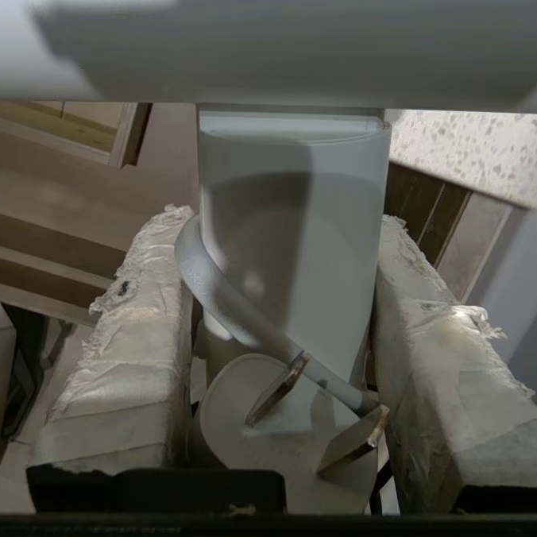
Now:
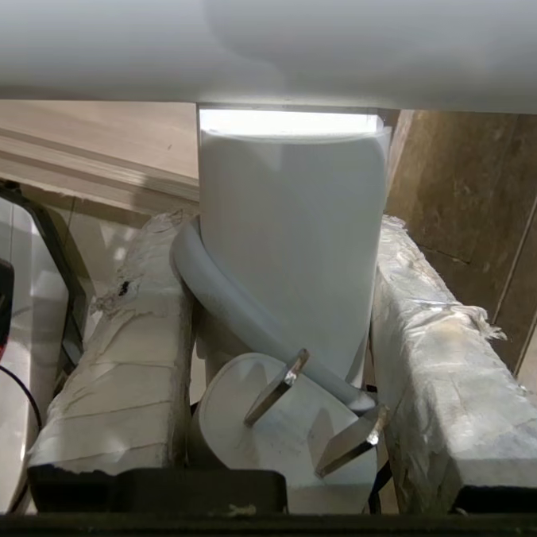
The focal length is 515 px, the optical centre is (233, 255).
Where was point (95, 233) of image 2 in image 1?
hidden
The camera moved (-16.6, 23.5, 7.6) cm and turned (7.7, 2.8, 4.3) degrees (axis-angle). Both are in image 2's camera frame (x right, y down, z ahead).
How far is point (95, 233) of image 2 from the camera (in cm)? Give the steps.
In image 1: hidden, so can't triangulate
Depth by eye: about 102.0 cm
